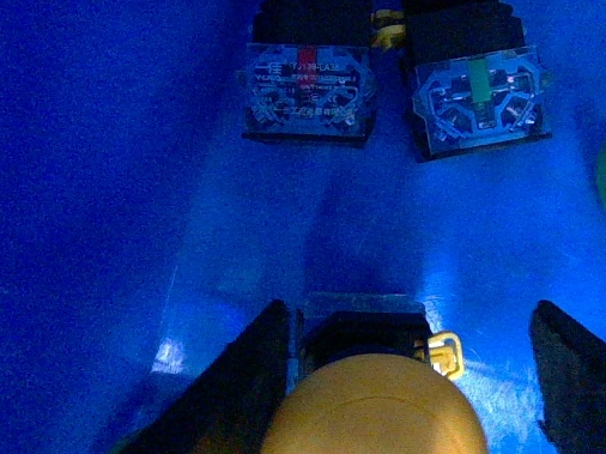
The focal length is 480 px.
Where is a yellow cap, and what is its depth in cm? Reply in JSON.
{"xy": [375, 421], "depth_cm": 7.0}
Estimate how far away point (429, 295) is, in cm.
14.6
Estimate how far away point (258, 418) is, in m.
0.08
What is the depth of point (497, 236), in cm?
14.7
